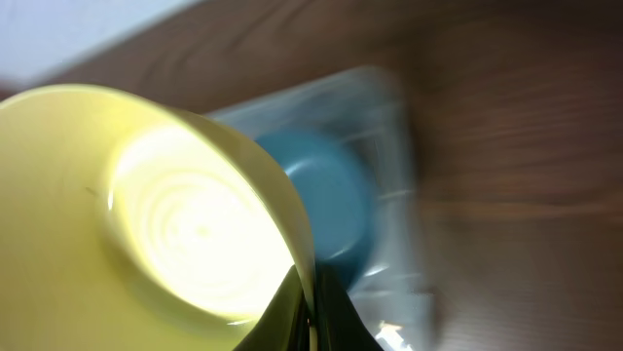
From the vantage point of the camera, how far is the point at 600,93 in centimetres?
25.1

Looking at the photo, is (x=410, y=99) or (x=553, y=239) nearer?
(x=553, y=239)

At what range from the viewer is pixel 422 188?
31.7 cm

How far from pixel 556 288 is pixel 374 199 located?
0.17 m

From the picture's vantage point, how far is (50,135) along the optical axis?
0.11 metres

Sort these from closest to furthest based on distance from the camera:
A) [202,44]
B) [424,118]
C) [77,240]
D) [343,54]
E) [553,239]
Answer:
1. [77,240]
2. [553,239]
3. [424,118]
4. [343,54]
5. [202,44]

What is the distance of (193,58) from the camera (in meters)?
0.49

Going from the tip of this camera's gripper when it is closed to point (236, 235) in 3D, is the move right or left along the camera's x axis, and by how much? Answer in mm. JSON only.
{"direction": "left", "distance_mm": 28}

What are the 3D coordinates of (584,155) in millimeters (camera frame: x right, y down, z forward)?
(225, -15, 255)

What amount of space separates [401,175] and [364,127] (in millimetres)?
67

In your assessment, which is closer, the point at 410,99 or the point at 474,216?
the point at 474,216

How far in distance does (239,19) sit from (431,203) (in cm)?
35.5

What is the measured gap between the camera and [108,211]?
0.13m

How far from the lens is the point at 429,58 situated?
1.038 feet

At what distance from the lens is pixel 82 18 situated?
520mm

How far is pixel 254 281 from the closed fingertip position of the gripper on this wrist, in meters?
0.04

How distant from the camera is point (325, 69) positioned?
1.227 ft

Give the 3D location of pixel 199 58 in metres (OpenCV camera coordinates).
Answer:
(-0.168, -0.178, 0.482)

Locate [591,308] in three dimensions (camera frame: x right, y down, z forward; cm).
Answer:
(22.6, 10.7, 25.1)

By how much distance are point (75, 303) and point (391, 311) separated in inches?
11.28

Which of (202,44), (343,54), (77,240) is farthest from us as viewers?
(202,44)

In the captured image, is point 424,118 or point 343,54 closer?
point 424,118

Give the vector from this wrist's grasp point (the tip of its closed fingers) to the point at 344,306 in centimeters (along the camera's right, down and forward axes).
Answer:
(0.8, -0.6, -2.6)

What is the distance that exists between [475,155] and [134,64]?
0.57m

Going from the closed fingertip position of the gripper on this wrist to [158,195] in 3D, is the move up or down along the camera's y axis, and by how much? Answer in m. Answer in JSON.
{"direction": "up", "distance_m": 0.026}

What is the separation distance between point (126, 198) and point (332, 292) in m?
0.10

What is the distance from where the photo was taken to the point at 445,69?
1.013 ft
